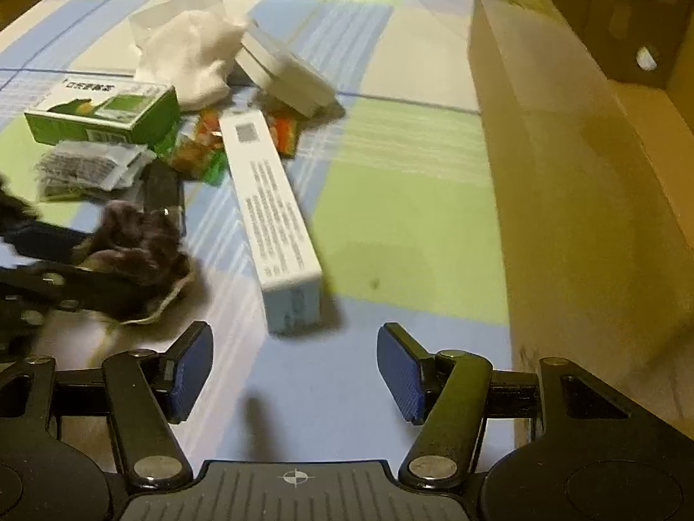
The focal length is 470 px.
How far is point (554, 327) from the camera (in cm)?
14.8
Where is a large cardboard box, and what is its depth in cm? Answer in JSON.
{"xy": [639, 109], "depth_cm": 31.7}
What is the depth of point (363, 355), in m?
0.206
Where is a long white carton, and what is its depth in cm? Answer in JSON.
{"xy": [287, 265], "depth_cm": 19.4}
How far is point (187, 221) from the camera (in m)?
0.269
